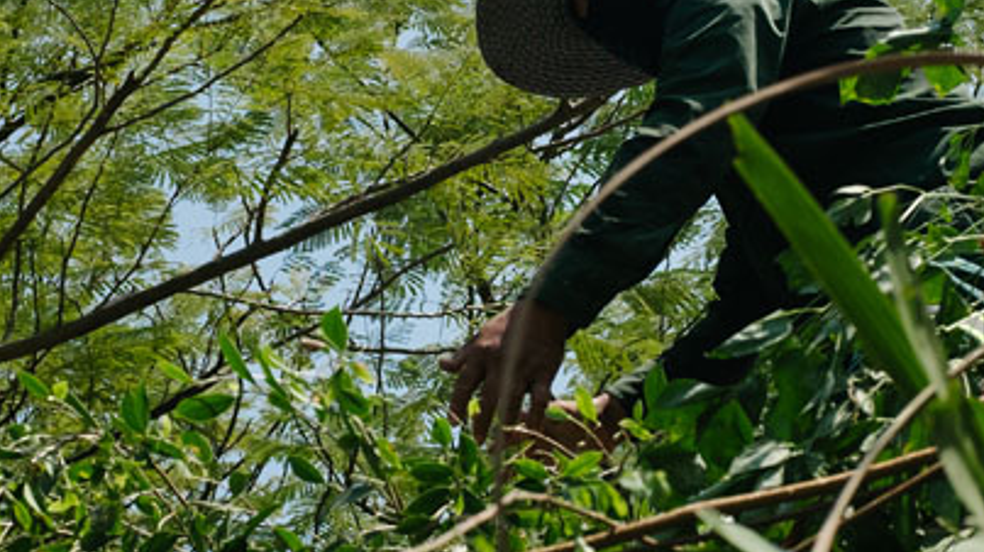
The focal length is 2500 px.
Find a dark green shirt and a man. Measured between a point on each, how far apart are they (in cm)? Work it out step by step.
Dark green shirt: at (814, 128), depth ≈ 269.1 cm
Man: at (704, 45), depth ≈ 259.4 cm
Offset across the image ≈ 14.8 cm
Depth offset = 269.1 − 259.4 = 9.7 cm
Total distance = √(offset across the image² + depth offset²) = √(14.8² + 9.7²) = 17.7 cm
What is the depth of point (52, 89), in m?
4.306
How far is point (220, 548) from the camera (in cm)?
182.6
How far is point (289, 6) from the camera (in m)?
4.123
